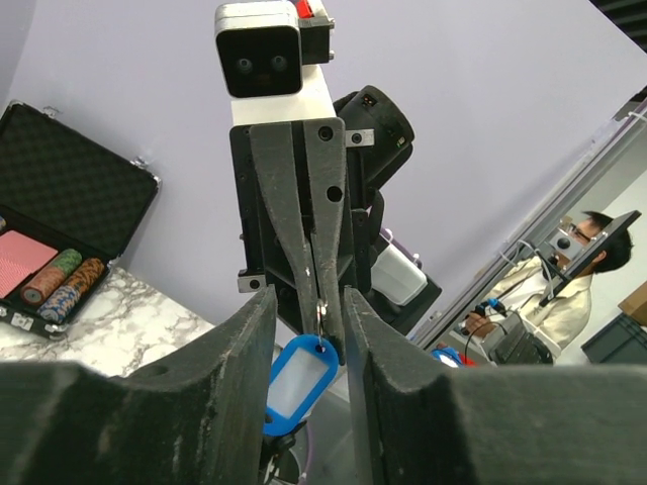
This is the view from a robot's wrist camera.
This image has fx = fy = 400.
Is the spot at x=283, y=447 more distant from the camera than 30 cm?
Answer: Yes
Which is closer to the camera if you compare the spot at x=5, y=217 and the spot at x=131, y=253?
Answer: spot at x=5, y=217
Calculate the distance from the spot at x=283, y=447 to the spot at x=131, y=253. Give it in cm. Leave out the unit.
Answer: 57.7
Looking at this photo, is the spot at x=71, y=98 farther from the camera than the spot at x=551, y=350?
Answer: No
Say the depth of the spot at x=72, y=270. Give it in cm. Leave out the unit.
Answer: 76.0
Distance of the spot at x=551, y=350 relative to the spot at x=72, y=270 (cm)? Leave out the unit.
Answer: 121.4
